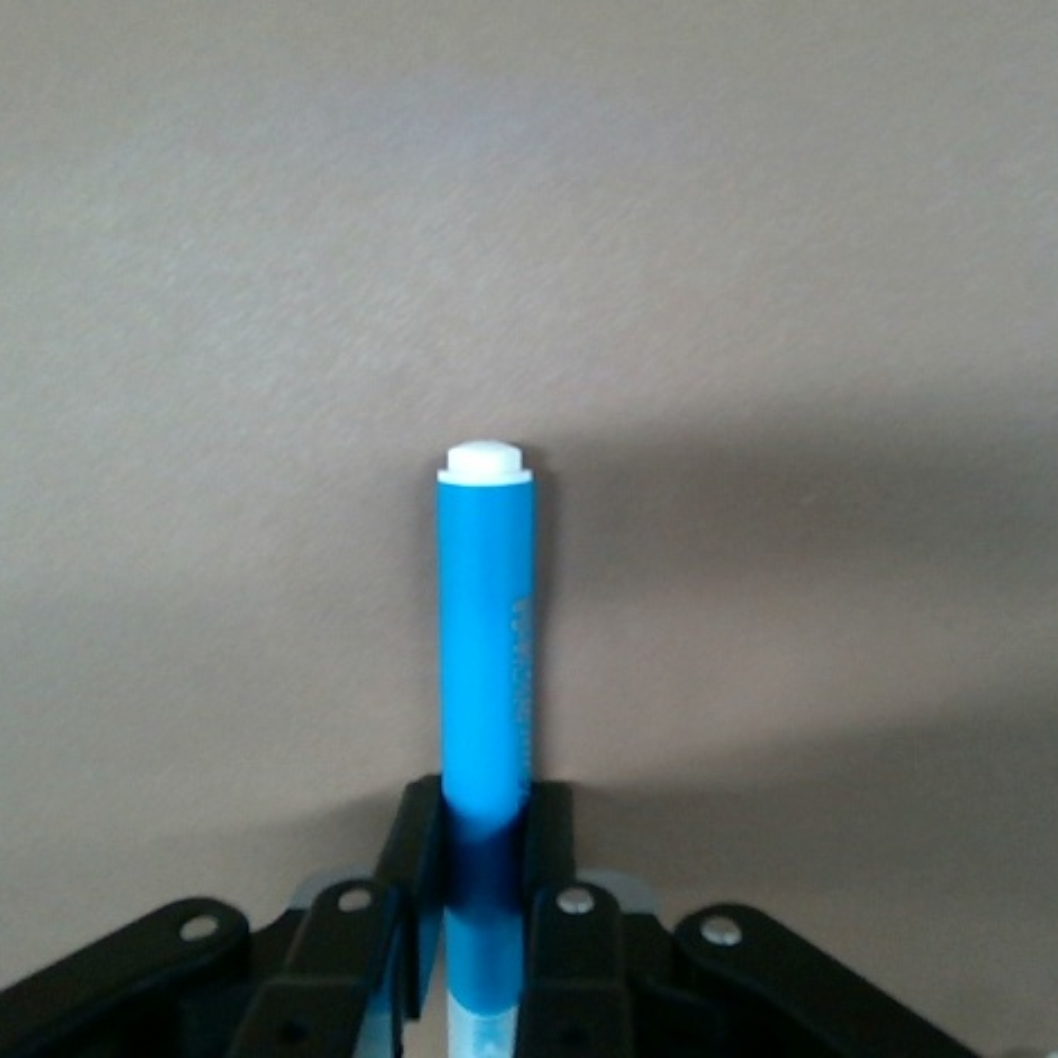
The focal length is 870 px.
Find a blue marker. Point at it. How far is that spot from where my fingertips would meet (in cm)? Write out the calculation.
Where the fingertips would meet: at (493, 839), depth ≈ 16.4 cm
Blue marker: at (487, 487), depth ≈ 13.7 cm
Ahead = object depth - fingertip depth = 13.7 - 16.4 = -2.7 cm
Right of the fingertips ≈ 0.1 cm
Down from the fingertips ≈ -6.5 cm
Distance = √(ahead² + right² + down²) = √((-2.7)² + 0.1² + (-6.5)²) = 7.0 cm
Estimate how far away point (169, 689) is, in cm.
16.2
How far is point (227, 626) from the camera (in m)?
0.159
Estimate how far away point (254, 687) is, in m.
0.160
